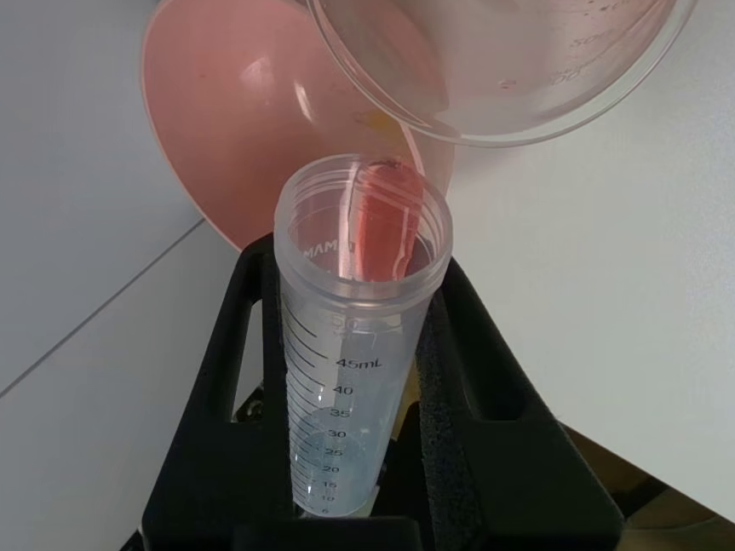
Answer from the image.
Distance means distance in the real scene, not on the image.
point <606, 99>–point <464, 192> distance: 0.180 meters
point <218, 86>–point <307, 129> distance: 0.052 meters
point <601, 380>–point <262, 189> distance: 0.219 meters
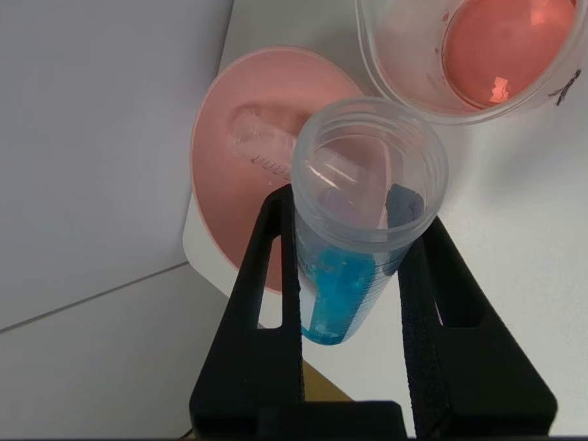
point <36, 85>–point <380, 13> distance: 0.208 meters
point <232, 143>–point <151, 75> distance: 0.084 meters
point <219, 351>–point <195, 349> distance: 0.532 meters
